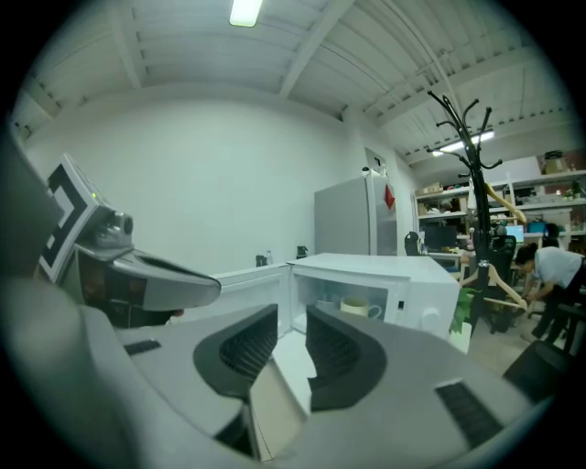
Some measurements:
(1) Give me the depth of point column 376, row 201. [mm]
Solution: 778mm
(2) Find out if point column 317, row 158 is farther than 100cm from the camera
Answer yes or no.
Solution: Yes
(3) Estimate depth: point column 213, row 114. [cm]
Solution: 93.4cm
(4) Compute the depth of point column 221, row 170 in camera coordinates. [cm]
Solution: 97.7cm
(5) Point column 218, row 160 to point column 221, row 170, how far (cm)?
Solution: 9.5cm
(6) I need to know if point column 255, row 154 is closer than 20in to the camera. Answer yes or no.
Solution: No
